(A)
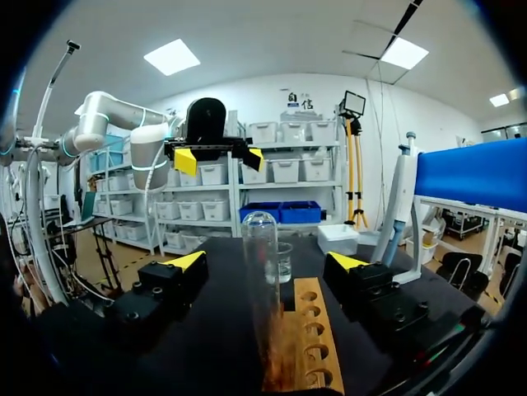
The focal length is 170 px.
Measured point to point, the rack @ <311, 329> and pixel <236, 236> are 6.0 feet apart.
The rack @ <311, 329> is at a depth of 0.4 feet.
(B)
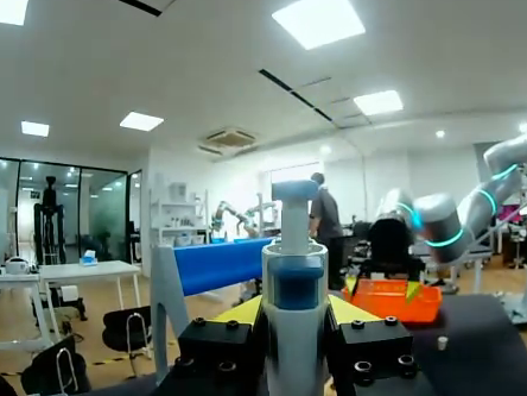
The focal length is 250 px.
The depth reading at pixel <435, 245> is 1.5 feet.
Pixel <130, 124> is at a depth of 11.4 feet.
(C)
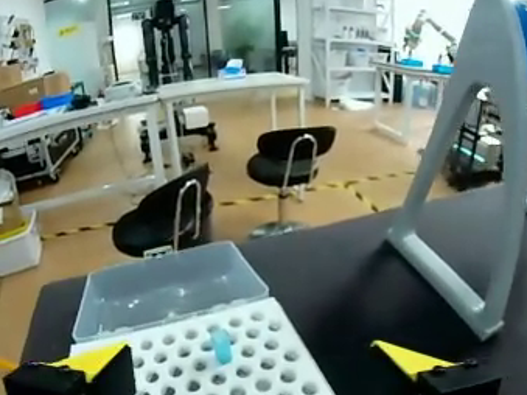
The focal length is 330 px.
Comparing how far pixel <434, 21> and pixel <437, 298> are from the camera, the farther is pixel <434, 21>.
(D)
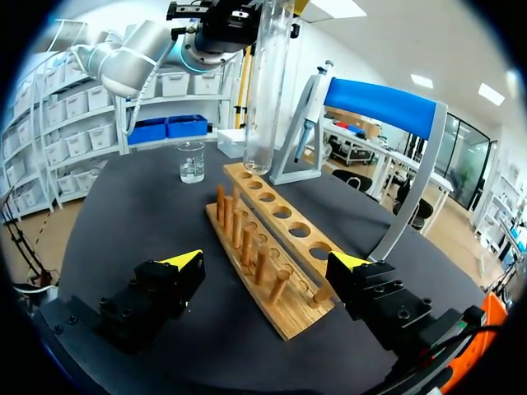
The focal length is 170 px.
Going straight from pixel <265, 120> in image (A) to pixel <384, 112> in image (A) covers 6.2 feet.
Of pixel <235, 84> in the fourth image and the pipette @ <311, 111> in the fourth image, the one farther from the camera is pixel <235, 84> in the fourth image.
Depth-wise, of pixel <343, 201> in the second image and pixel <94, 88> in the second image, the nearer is pixel <94, 88> in the second image.
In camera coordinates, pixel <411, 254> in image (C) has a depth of 1.0 feet.
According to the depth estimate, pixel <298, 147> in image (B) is 15.9 feet from the camera.
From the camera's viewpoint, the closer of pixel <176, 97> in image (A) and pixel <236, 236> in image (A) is pixel <236, 236> in image (A).
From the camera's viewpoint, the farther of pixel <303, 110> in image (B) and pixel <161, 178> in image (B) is pixel <161, 178> in image (B).
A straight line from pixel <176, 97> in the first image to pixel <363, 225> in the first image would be 12.0 feet long.
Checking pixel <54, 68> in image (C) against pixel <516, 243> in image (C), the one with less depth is pixel <516, 243> in image (C).
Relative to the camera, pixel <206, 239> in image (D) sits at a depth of 0.8 feet.
